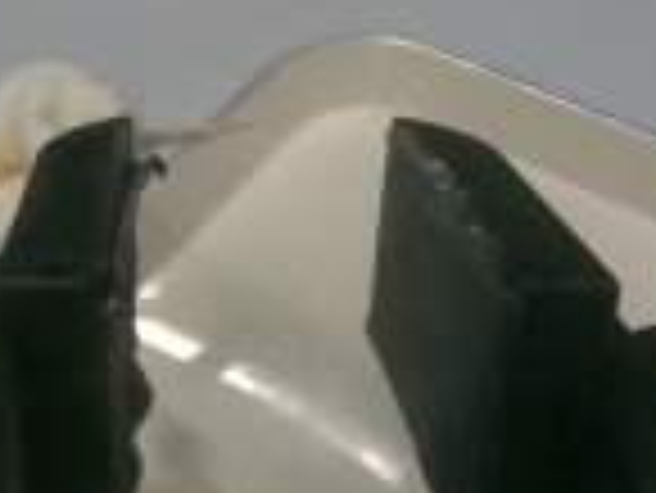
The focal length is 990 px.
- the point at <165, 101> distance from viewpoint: 10.3 inches
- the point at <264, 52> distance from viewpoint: 10.7 inches
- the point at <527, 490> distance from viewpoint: 3.0 inches
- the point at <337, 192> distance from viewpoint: 9.4 inches
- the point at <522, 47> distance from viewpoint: 10.6 inches
